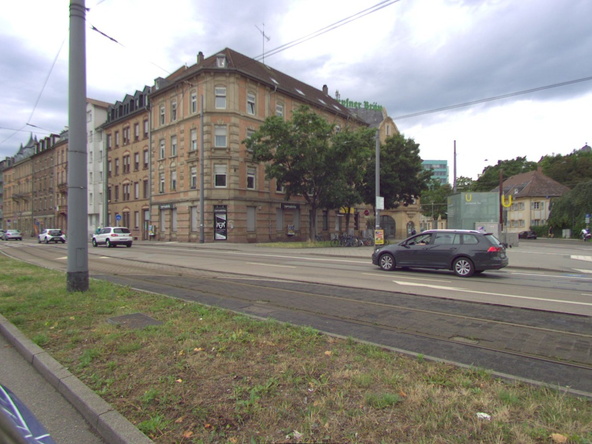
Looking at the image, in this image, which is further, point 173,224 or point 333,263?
point 173,224

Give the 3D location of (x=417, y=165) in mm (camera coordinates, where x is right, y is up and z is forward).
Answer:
(12369, 5610, 37345)

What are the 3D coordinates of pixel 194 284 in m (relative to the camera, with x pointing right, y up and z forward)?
(-2.73, -1.63, 9.94)

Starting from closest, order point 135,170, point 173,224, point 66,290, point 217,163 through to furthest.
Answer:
point 66,290
point 217,163
point 173,224
point 135,170

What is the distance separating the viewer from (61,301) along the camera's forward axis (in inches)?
271

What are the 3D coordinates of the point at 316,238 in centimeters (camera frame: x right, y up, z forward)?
(209, -159, 3722)

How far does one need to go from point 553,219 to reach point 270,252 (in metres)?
54.5

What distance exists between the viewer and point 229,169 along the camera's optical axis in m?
33.7

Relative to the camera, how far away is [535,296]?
806 cm

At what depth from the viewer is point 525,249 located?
35.3 ft

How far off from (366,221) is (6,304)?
156ft

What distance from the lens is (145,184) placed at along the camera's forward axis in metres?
41.9

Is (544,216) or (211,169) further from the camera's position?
(544,216)

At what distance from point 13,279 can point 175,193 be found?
27.2 meters

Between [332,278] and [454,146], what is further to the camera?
[454,146]

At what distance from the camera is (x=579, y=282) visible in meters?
10.4

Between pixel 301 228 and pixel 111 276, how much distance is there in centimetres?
2954

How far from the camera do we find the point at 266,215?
36687 millimetres

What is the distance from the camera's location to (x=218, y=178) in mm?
36409

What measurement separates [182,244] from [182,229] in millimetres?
1428

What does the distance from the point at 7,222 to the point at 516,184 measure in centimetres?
10243

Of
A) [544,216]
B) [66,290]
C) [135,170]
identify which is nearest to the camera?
[66,290]

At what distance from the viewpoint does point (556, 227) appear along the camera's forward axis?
59367mm
